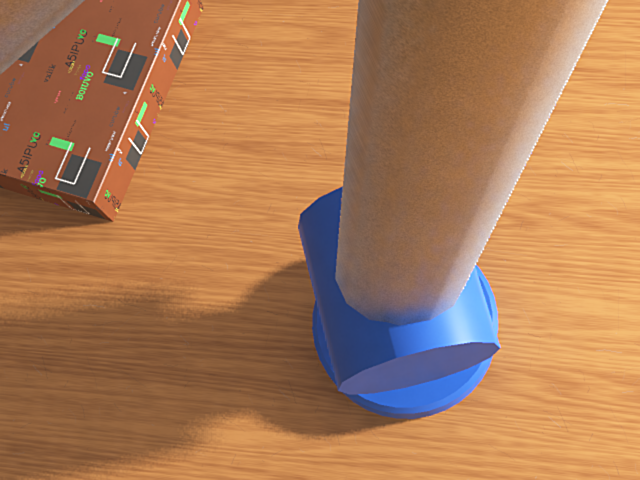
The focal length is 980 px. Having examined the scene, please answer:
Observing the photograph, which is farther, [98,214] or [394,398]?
[98,214]

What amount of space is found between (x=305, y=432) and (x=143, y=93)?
31.0 cm

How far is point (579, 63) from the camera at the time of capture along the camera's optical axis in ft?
2.687

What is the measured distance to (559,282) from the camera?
2.505 ft

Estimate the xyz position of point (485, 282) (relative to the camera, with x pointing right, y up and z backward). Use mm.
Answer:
(125, -32, -738)

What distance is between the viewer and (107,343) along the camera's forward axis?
0.798 m

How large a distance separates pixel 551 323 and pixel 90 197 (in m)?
0.379

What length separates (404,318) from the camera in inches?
22.41

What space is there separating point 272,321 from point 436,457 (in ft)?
0.549

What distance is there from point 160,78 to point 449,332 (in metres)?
0.387

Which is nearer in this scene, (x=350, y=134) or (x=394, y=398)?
(x=350, y=134)

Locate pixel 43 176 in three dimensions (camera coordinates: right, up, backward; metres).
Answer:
(-0.226, 0.052, -0.799)

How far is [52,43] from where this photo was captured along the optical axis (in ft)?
2.751

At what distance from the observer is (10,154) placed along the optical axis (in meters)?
0.810

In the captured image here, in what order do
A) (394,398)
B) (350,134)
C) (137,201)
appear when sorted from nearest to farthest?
(350,134) < (394,398) < (137,201)

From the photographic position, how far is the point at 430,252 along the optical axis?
46.2 cm

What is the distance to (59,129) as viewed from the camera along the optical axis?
811 millimetres

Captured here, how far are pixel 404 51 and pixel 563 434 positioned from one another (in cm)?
48.8

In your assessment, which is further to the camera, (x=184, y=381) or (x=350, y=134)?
(x=184, y=381)

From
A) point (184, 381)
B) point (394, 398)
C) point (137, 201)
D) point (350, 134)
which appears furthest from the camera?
point (137, 201)

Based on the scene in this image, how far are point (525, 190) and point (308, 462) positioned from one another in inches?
10.92

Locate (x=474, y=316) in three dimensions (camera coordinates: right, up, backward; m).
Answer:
(0.095, -0.047, -0.599)

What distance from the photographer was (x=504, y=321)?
2.493ft
